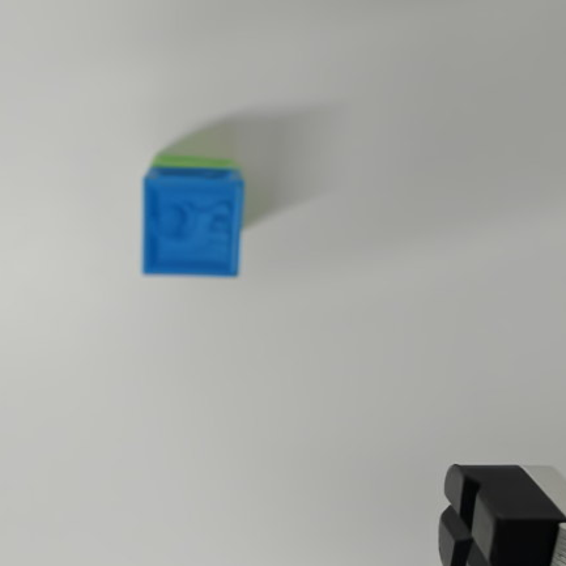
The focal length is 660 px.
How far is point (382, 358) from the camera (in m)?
0.487
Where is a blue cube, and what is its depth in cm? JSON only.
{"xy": [191, 203], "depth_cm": 35.7}
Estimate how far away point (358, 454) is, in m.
0.509
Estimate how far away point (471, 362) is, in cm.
48.7
